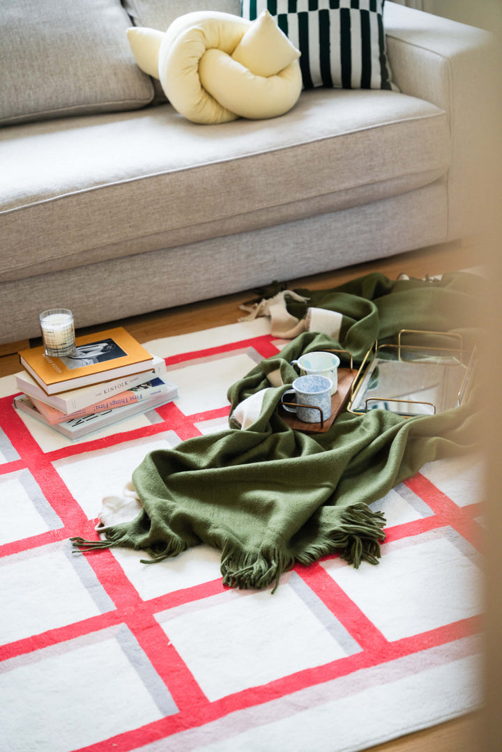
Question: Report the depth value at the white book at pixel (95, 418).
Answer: Approx. 2.77 m

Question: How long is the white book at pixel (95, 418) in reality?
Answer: Approx. 0.38 m

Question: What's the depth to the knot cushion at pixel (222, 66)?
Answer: Approx. 3.15 m

